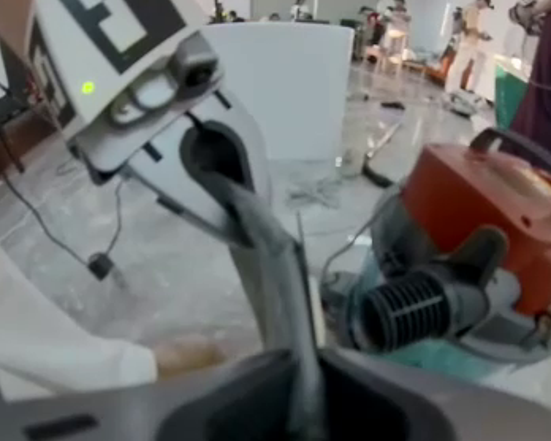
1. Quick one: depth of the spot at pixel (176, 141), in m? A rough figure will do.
~0.15 metres
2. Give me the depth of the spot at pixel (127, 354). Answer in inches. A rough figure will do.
~14 inches
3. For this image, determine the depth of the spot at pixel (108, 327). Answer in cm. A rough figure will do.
~53 centimetres
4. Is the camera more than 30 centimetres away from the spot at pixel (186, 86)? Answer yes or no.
no
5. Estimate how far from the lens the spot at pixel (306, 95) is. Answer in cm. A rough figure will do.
~95 centimetres
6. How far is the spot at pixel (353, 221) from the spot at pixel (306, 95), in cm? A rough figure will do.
~58 centimetres
